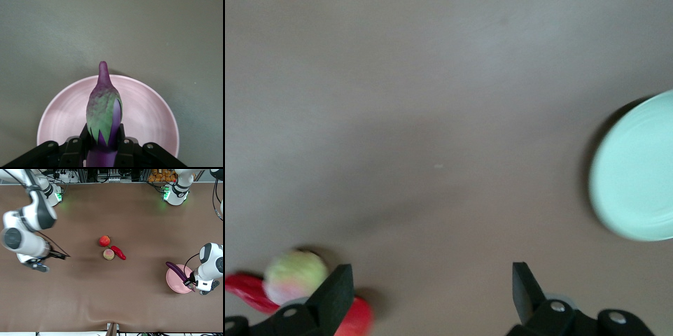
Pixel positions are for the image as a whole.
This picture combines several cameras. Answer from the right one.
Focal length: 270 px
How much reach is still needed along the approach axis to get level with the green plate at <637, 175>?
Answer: Looks like 24.5 cm.
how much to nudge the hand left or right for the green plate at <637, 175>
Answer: Approximately 29.7 cm right.
